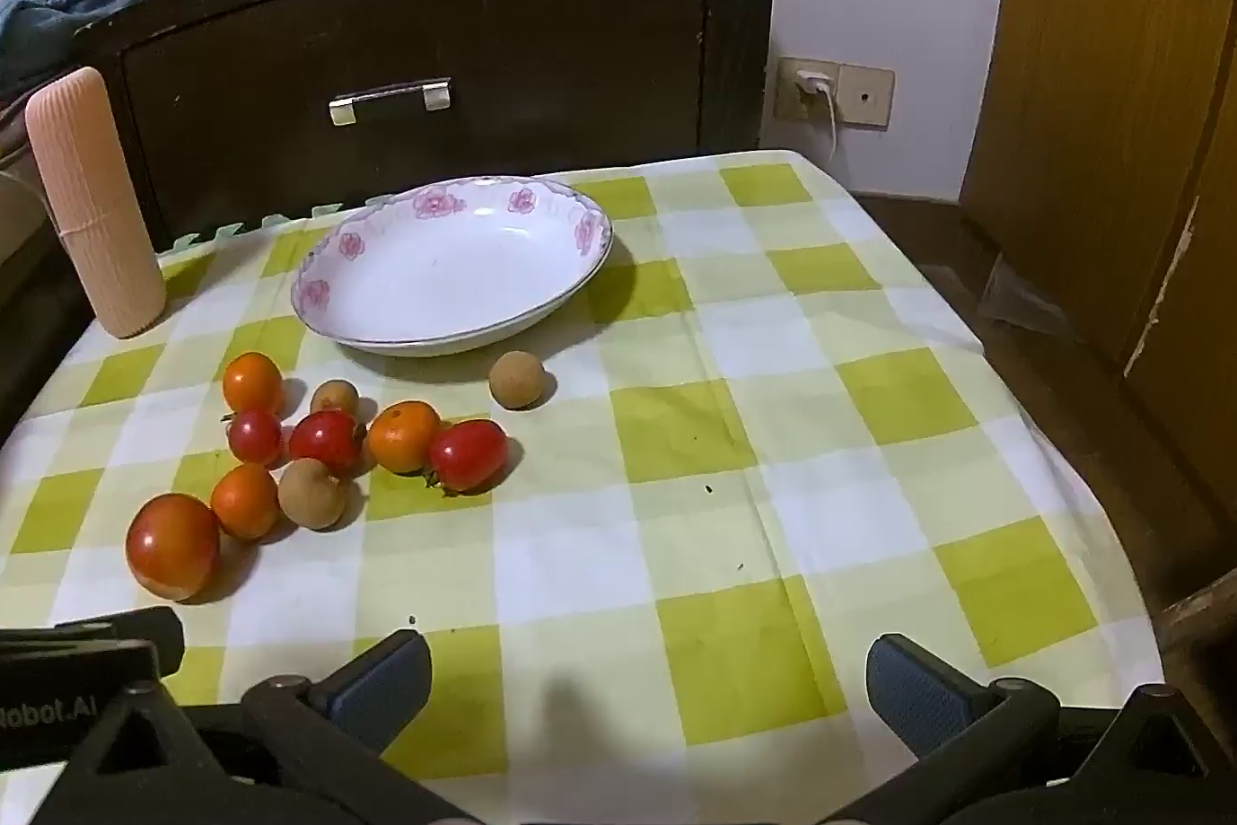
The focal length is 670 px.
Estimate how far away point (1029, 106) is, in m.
0.677
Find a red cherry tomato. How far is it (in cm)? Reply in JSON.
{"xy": [256, 437], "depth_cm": 26.5}
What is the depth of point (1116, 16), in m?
0.466
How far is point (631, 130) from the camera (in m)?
0.446
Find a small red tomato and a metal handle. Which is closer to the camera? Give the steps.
Small red tomato: pixel (465, 453), depth ≈ 25.8 cm
Metal handle: pixel (435, 89), depth ≈ 38.7 cm
Compare the depths: 25.8 < 38.7
Closer: small red tomato
